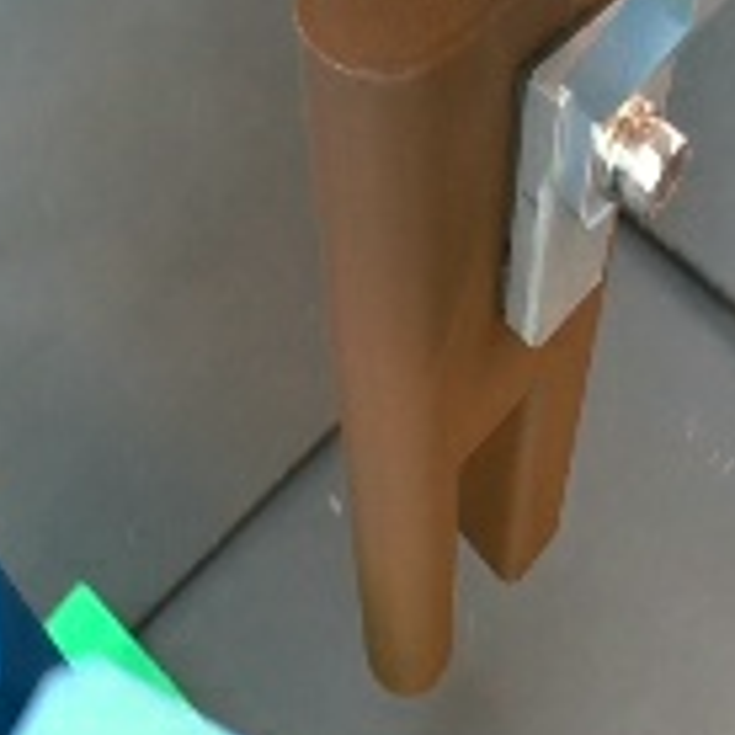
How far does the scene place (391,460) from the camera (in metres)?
0.176

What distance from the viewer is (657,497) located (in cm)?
35.0

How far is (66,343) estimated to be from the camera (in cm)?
32.0

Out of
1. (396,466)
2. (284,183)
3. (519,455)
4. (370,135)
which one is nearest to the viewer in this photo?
(370,135)

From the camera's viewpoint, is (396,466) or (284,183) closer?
(396,466)

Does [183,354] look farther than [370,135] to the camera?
Yes

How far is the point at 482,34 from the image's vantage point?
0.123 metres

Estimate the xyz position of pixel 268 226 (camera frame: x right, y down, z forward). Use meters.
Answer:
(-0.041, -0.044, 0.354)

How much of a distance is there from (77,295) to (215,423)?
2.55 inches

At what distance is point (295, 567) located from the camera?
1.145ft

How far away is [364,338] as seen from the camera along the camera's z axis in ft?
0.508

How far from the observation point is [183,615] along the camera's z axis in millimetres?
343

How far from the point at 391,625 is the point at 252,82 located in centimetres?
19.9

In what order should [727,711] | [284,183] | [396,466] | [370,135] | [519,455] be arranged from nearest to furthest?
[370,135]
[396,466]
[519,455]
[727,711]
[284,183]

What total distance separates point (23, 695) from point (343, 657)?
159mm

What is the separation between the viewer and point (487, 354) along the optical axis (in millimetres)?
174

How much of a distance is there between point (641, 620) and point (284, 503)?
0.503 ft

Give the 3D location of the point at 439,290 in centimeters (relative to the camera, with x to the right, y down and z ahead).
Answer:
(1.3, -1.0, 15.1)

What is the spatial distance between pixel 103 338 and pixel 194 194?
55 mm

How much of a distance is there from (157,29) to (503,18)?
0.239 m

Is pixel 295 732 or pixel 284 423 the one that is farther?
pixel 284 423

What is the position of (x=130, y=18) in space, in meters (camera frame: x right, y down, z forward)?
(-0.090, -0.100, 0.328)

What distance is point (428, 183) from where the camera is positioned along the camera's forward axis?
5.28 inches
